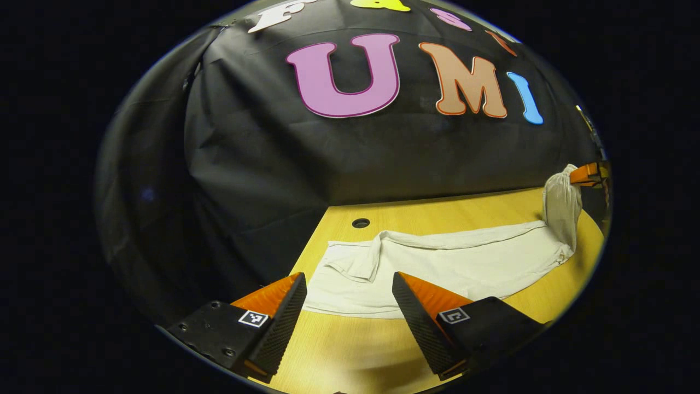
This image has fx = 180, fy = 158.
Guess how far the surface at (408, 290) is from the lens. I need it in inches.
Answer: about 4.2 in
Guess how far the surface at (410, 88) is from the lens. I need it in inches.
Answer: about 12.8 in
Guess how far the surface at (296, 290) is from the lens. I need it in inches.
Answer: about 4.3 in
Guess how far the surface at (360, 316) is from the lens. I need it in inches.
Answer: about 7.9 in
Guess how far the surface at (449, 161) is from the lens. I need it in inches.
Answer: about 17.6 in
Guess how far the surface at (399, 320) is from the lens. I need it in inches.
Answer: about 7.2 in
